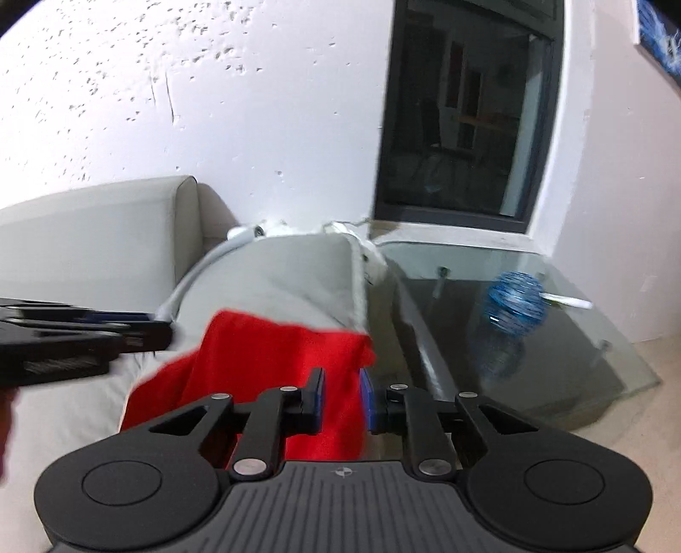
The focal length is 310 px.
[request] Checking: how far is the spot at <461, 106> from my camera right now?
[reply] 0.630 meters
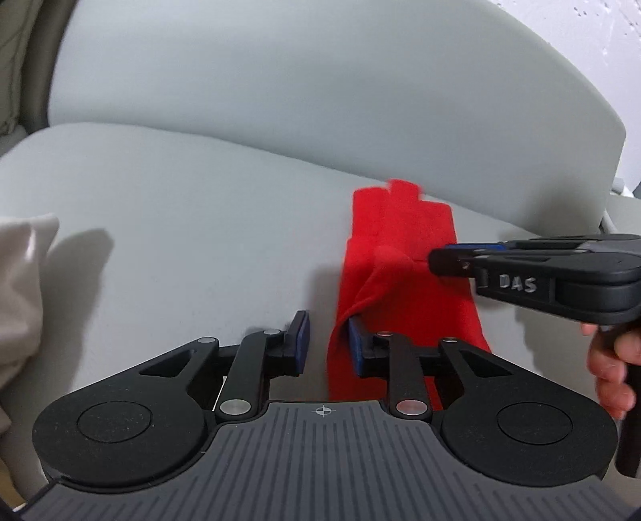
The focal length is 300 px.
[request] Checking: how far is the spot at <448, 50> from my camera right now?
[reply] 0.247 meters
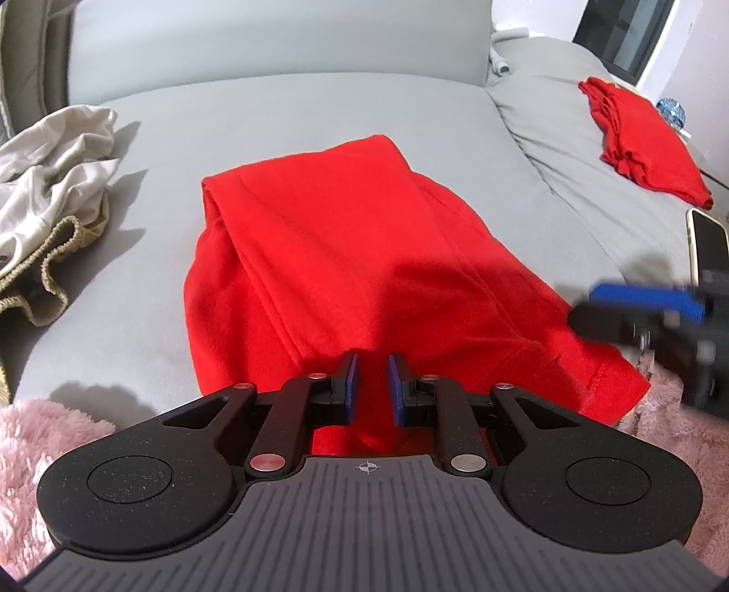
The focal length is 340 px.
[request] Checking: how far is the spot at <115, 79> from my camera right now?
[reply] 0.416 meters
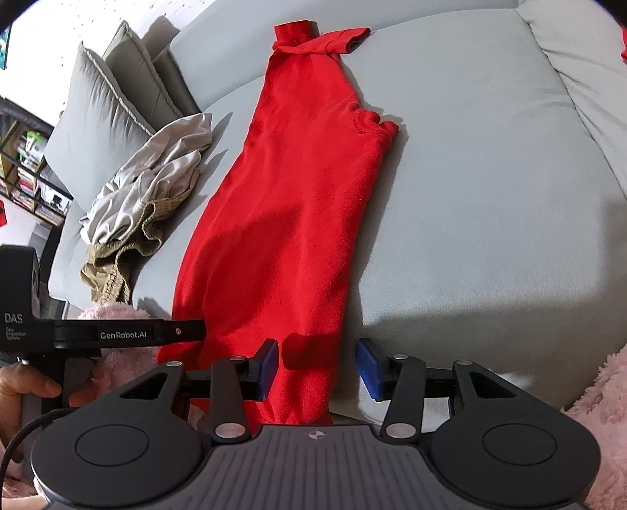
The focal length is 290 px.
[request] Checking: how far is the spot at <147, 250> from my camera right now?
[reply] 0.358 meters
